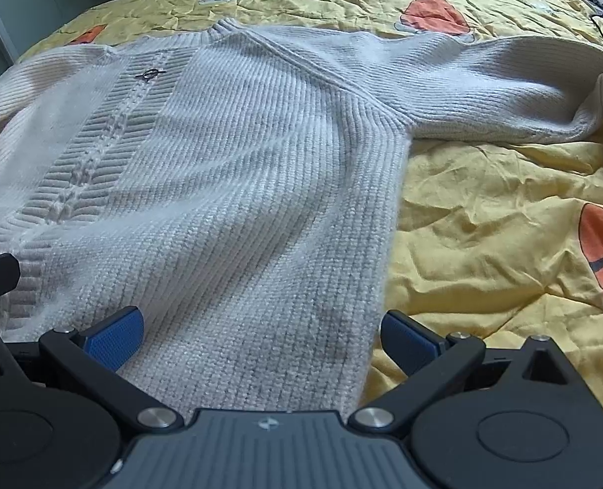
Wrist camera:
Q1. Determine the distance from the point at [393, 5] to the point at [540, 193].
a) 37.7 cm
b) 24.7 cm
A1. a

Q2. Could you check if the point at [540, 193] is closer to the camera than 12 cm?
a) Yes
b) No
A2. b

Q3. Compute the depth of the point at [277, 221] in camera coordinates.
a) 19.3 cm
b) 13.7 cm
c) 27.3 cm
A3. a

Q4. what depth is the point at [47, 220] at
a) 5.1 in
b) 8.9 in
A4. b

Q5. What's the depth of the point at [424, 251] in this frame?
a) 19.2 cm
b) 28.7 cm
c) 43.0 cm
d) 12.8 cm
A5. a

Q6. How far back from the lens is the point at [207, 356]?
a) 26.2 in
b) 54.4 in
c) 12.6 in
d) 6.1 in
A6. d

